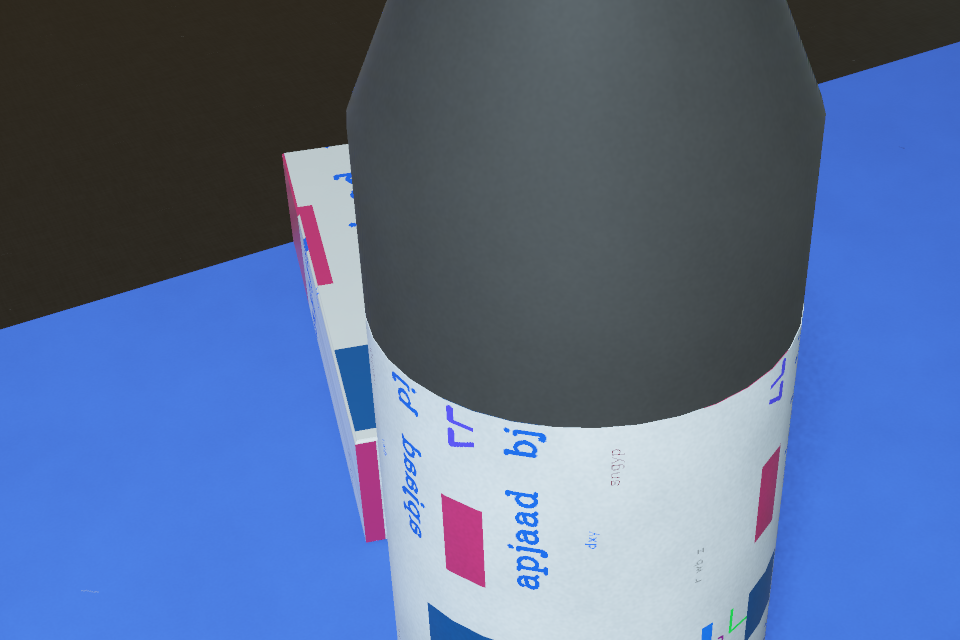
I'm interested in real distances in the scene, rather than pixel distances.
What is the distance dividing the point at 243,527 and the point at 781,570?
155 mm

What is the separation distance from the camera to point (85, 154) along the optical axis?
202.1 cm

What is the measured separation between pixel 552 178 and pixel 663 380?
1.51 inches

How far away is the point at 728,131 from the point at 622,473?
0.189 feet

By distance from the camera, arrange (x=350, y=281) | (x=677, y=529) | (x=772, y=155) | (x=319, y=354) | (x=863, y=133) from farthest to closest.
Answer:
(x=863, y=133) > (x=319, y=354) > (x=350, y=281) > (x=677, y=529) > (x=772, y=155)

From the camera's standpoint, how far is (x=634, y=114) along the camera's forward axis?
196 mm

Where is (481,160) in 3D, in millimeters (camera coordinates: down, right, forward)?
(-22, 0, 201)

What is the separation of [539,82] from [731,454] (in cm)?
7.3

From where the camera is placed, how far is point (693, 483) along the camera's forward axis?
0.232 m

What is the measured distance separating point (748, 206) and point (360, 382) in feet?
0.728

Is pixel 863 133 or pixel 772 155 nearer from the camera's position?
pixel 772 155

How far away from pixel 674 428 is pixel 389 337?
0.157 ft

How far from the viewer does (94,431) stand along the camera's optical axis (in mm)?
459

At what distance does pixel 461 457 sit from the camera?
0.232 metres

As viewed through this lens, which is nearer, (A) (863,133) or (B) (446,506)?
(B) (446,506)

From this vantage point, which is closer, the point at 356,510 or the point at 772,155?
the point at 772,155

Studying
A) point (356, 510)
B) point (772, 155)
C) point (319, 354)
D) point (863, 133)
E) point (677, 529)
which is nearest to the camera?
point (772, 155)

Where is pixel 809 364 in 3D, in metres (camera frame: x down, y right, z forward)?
(0.015, 0.109, 0.474)

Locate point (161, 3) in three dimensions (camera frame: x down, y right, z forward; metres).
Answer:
(-0.539, -0.542, 2.445)

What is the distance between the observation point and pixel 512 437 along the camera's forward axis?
0.735 ft

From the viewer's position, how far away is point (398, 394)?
0.238m

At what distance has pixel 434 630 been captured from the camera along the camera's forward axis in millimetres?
265

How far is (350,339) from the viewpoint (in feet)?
1.409
